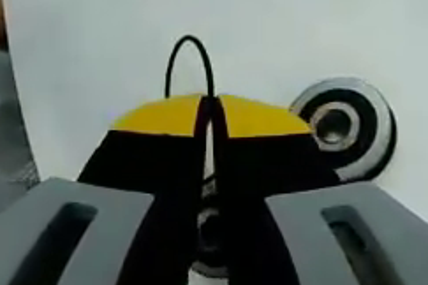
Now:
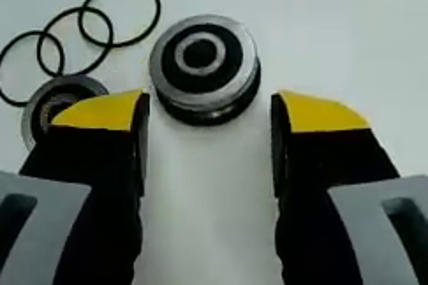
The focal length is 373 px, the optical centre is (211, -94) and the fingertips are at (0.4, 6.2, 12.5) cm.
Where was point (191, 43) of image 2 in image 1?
[322, 115]
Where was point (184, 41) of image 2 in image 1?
[315, 114]
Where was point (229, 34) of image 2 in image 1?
[355, 96]
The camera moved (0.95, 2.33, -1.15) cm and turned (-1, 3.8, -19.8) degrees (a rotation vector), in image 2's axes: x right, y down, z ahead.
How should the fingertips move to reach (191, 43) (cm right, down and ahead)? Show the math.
In image 1: (322, 115)
Lens distortion: too large to triangulate
Depth by eye: about 13.7 cm
Right of the camera: about -0.8 cm
Down from the camera: about 5.3 cm
Offset = (right, down, depth) - fingertips = (-0.8, 5.3, 13.7) - (0.4, 6.2, 12.5) = (-1.2, -0.9, 1.2) cm
Between the fingers? maybe
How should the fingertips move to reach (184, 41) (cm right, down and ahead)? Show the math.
In image 1: (315, 114)
Lens distortion: too large to triangulate
Depth by eye: about 13.8 cm
Right of the camera: about -1.0 cm
Down from the camera: about 5.2 cm
Offset = (right, down, depth) - fingertips = (-1.0, 5.2, 13.8) - (0.4, 6.2, 12.5) = (-1.4, -1.0, 1.3) cm
Between the fingers? maybe
